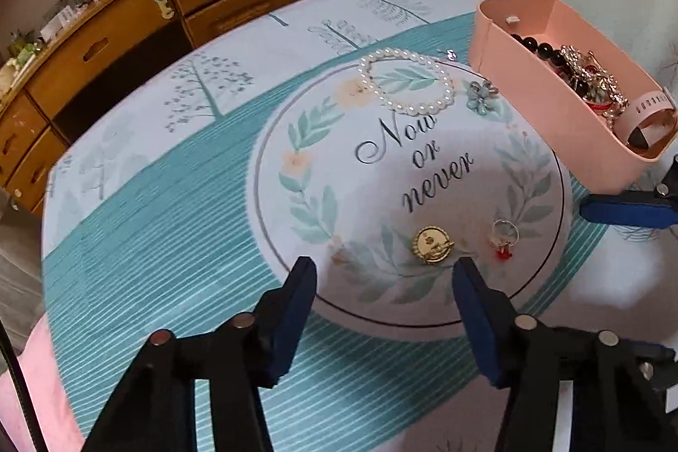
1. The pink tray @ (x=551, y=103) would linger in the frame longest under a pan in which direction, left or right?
Right
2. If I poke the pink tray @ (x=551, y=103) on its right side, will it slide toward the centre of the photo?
Yes
